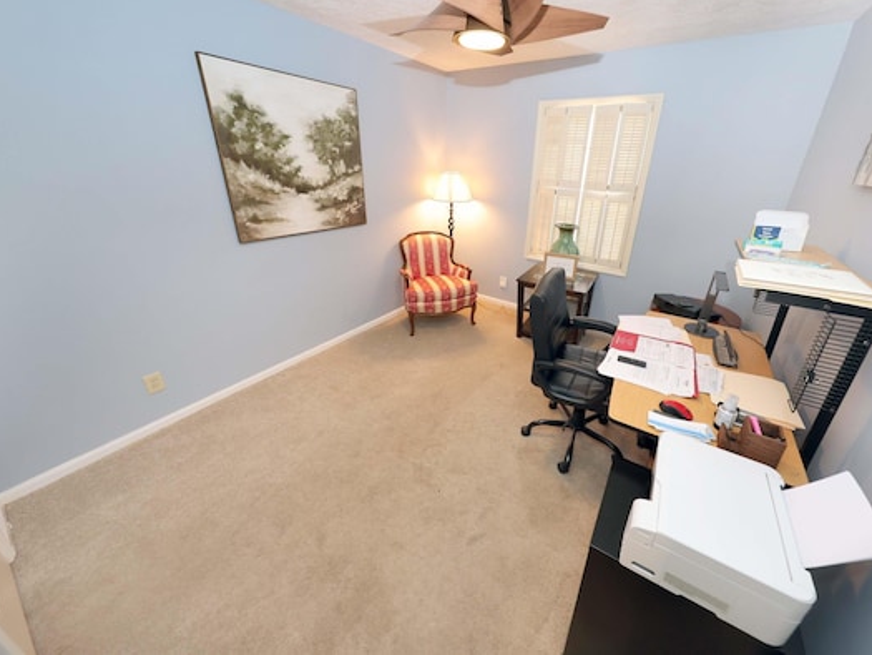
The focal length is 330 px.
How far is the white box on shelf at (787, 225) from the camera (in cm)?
127.3
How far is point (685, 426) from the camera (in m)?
1.10
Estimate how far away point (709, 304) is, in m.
1.71
